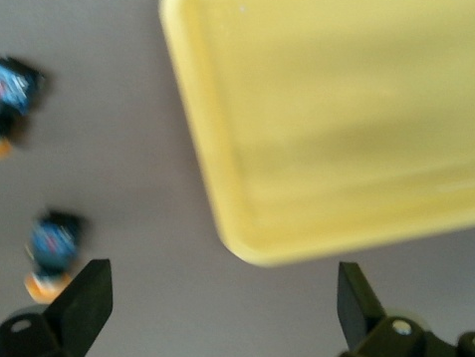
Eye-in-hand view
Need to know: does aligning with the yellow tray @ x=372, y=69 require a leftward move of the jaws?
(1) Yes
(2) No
2
